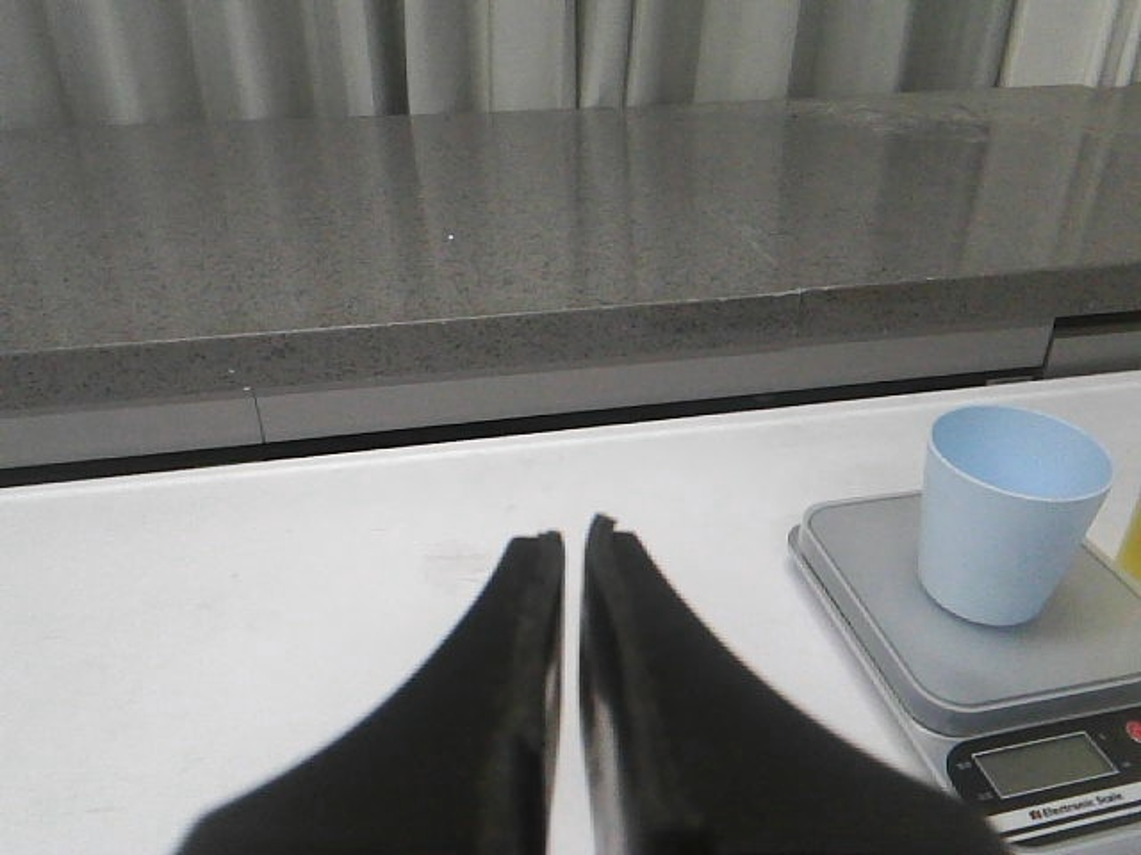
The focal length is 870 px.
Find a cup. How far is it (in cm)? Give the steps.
Pixel: (981, 570)
Edge pixels: (966, 619), (1036, 411)
Apparent size = sqrt((1036 - 966)^2 + (619 - 411)^2) = 219 px
True size: about 10.2 cm
Distance = focal length * true size / apparent size = 870 * 10.2 / 219 = 40.5 cm
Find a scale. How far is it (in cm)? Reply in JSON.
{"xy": [1020, 716], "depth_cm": 37.3}
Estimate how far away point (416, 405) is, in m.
0.60
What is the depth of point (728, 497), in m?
0.56
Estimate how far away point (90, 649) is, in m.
0.45
